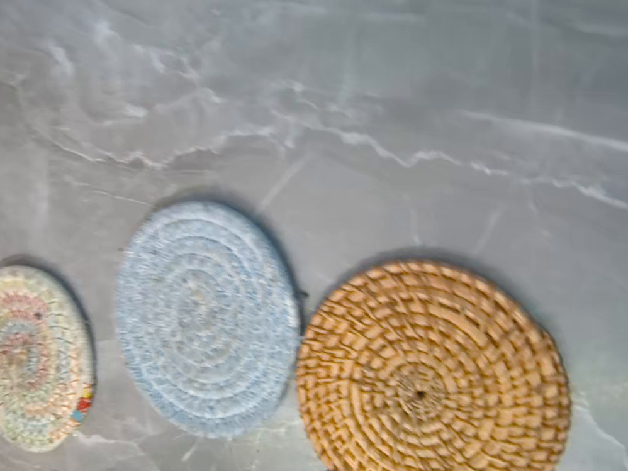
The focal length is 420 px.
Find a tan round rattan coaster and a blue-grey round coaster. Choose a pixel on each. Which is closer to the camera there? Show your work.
Tan round rattan coaster: at (433, 388), depth ≈ 17.3 cm
Blue-grey round coaster: at (206, 305), depth ≈ 20.5 cm
Comparison: 17.3 < 20.5
Answer: tan round rattan coaster
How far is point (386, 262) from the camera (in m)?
0.179
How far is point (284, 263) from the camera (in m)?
0.196
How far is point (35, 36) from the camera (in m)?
0.238
